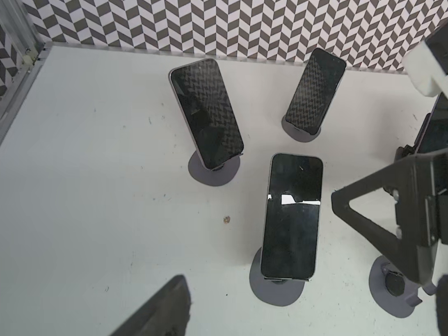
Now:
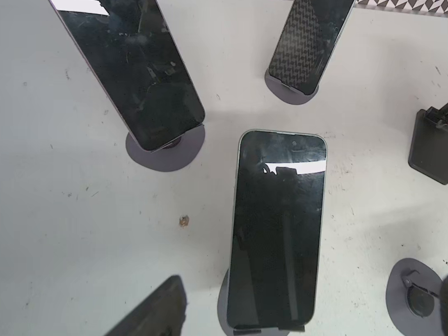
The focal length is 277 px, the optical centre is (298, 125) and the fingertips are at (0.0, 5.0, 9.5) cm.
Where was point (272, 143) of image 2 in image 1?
[289, 164]
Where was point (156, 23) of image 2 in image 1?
[221, 90]
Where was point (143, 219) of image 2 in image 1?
[200, 216]
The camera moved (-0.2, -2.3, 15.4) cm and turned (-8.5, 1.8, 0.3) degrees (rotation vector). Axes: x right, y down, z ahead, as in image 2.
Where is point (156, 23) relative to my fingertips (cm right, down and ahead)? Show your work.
Match in image 1: (221, 90)
Lens distortion: small
With the camera's turn undone = (221, 90) rotated by (8.5, -1.8, -0.3) degrees = (209, 47)
Parallax in x = 209 − 156 = 53 px
Pixels from centre = 209 − 298 = -89 px
Depth = (focal length × move right − pixels from centre × move ahead) ÷ parallax = (277 × (-0.2) − (-89) × 15.4) ÷ 53 = (-55.4 − (-1370.6)) ÷ 53 = 1315.2 ÷ 53 = 24.8 cm
Right of the camera ≈ -12.9 cm
Down from the camera ≈ -8.6 cm
Offset = (right, down, depth) − fingertips = (-12.9, -8.6, 24.8) − (0.0, 5.0, 9.5) = (-12.9, -13.6, 15.3) cm
Would closing now pinch that exact spot? no
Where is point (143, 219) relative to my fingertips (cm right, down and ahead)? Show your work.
Match in image 1: (200, 216)
Lens distortion: small
With the camera's turn undone = (200, 216) rotated by (8.5, -1.8, -0.3) degrees = (194, 174)
Parallax in x = 194 − 143 = 51 px
Pixels from centre = 194 − 298 = -104 px
Depth = (focal length × move right − pixels from centre × move ahead) ÷ parallax = (277 × (-0.2) − (-104) × 15.4) ÷ 51 = (-55.4 − (-1601.6)) ÷ 51 = 1546.2 ÷ 51 = 30.3 cm
Right of the camera ≈ -17.2 cm
Down from the camera ≈ 9.7 cm
Offset = (right, down, depth) − fingertips = (-17.2, 9.7, 30.3) − (0.0, 5.0, 9.5) = (-17.2, 4.7, 20.8) cm
Would closing now pinch that exact spot? no
